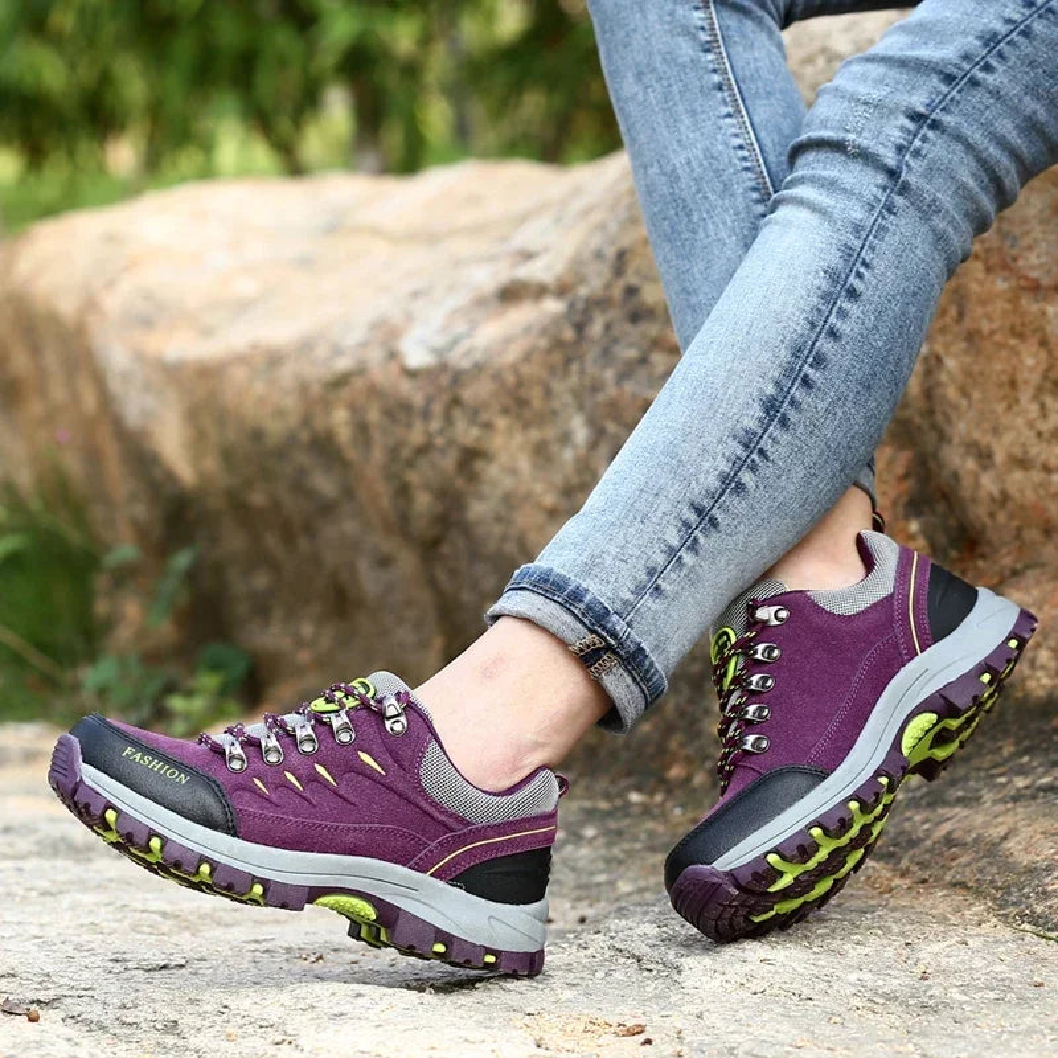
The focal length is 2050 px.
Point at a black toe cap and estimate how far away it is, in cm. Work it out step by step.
Pixel: (154, 774)
Edges: (74, 728), (234, 821)
Span in pixels = sqrt((234 - 74)^2 + (821 - 728)^2) = 185 px
True span ≈ 9.5 cm
Distance = focal length * true span / span in pixels = 2050 * 9.5 / 185 = 105.3 cm
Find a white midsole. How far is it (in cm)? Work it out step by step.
Pixel: (343, 874)
Edges: (81, 775), (545, 934)
Span in pixels = sqrt((545 - 81)^2 + (934 - 775)^2) = 490 px
True span ≈ 25.6 cm
Distance = focal length * true span / span in pixels = 2050 * 25.6 / 490 = 107.1 cm
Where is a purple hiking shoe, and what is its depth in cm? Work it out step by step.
Pixel: (329, 823)
Edges: (52, 755), (544, 874)
Span in pixels = sqrt((544 - 52)^2 + (874 - 755)^2) = 506 px
True span ≈ 26.5 cm
Distance = focal length * true span / span in pixels = 2050 * 26.5 / 506 = 107.4 cm
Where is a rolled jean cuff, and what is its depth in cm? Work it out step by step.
Pixel: (587, 639)
Edges: (516, 571), (655, 701)
Span in pixels = sqrt((655 - 516)^2 + (701 - 571)^2) = 190 px
True span ≈ 10.0 cm
Distance = focal length * true span / span in pixels = 2050 * 10.0 / 190 = 107.9 cm
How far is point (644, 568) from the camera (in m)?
1.08
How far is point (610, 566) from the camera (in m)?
1.07
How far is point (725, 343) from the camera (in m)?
1.11
